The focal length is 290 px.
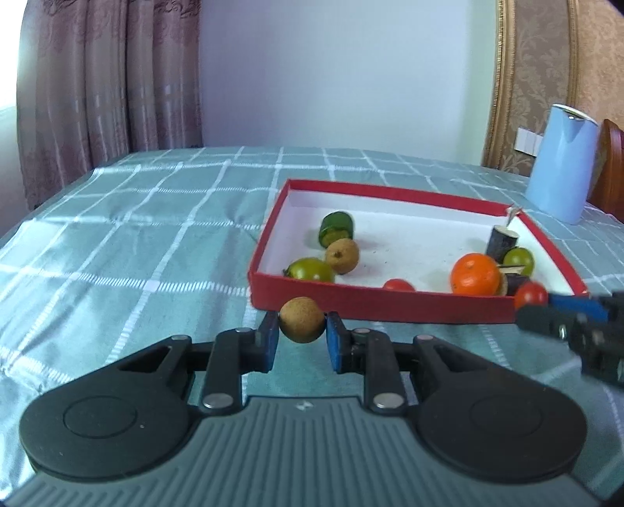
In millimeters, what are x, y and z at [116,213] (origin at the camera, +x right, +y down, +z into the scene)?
(-245, -43, 322)

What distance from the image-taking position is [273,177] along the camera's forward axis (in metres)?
0.443

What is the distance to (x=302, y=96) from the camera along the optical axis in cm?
106.3

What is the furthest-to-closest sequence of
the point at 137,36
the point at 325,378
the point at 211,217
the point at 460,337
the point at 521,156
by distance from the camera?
the point at 521,156
the point at 137,36
the point at 211,217
the point at 460,337
the point at 325,378

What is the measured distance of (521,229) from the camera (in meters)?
0.311

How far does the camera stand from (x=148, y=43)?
0.704 metres

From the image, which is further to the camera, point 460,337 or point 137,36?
point 137,36

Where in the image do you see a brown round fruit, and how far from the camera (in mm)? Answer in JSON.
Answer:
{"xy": [302, 320], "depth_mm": 138}

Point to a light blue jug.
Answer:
(562, 162)

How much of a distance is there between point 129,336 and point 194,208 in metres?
0.204

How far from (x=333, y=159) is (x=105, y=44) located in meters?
0.762

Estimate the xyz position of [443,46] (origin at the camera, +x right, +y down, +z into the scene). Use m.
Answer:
(0.530, -0.763, 0.821)

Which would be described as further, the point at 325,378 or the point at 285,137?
the point at 285,137

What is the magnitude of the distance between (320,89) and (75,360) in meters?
1.157

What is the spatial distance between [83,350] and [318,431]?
0.617 ft

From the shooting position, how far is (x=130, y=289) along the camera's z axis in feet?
0.690

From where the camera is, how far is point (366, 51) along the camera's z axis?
0.916m

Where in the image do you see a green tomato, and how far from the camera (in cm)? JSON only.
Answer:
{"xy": [311, 269], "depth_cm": 20.0}

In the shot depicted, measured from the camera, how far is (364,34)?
87.9cm

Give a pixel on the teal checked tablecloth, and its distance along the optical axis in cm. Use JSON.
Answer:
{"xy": [137, 242], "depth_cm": 27.0}

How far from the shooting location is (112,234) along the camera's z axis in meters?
0.279

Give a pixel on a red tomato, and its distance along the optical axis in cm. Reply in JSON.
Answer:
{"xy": [399, 285], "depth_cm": 20.0}
